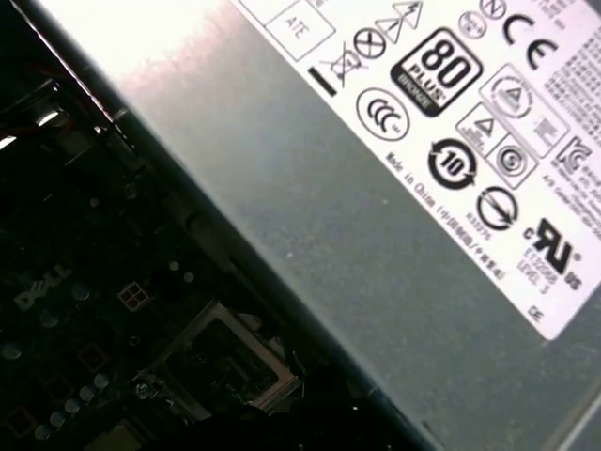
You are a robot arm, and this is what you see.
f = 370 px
What is the distance between the camera and point (111, 256)?
A. 3.8 in B. 12.5 in C. 6.9 in
Answer:
C
Estimate the camera's range to the socket near (221, 362).
A. 12.1 in B. 21.3 in C. 6.9 in
Answer:
C
What's the distance between the socket near (221, 362) and the grey power-supply box near (395, 187)?
A. 6.0 in B. 3.6 in C. 9.9 in
Answer:
A
